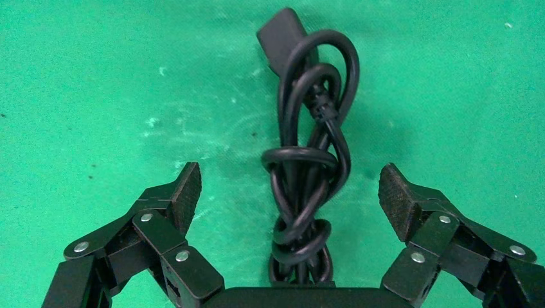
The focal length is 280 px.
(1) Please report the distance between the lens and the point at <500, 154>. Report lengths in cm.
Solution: 18
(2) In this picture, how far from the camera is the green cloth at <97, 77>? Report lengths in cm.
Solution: 17
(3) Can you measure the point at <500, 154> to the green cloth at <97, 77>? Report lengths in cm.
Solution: 26
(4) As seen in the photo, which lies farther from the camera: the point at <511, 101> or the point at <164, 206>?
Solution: point at <511, 101>
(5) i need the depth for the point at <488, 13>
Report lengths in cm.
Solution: 16
